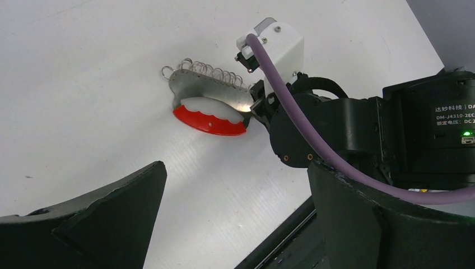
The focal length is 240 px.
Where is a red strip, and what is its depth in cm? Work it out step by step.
Location: (210, 124)
Edge pixels: (173, 112), (244, 133)
Apparent size = √((244 − 173)² + (133 − 112)²) = 74 px
Actual size ≈ 11.5 cm
Depth = focal length × actual size ÷ apparent size = 240 × 11.5 ÷ 74 = 37.3 cm
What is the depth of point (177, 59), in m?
0.379
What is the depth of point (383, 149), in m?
0.178
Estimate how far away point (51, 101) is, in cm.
31.8
